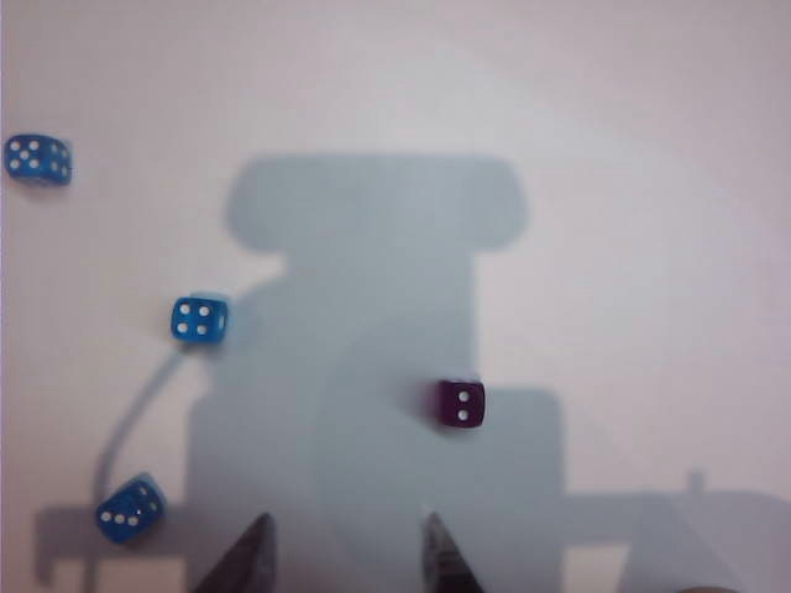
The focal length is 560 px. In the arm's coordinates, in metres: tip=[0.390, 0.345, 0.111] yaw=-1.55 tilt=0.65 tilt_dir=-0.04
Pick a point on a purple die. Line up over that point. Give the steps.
Purple die: at (460, 403)
Going straight down, the gripper lands at: (363, 449)
Offset right in the image: about 0.025 m
Offset up in the image: about 0.014 m
Image right, in the arm's axes = (cos(yaw), sin(yaw)) = (cos(-1.55), sin(-1.55)) = (0.021, -1.000)
Image up, in the arm's axes = (-sin(yaw), cos(yaw)) = (1.000, 0.021)
Move = offset right * image right + offset up * image up = 0.025 * (0.021, -1.000) + 0.014 * (1.000, 0.021) = (0.015, -0.025) m
Goal = tip + move = (0.390, 0.345) + (0.015, -0.025) = (0.405, 0.320) m
Distance to move = sqrt(0.015^2 + (-0.025)^2) = 0.029 m
Lined up before the move (within 0.02 m)? 0.029 >= 0.02, so no
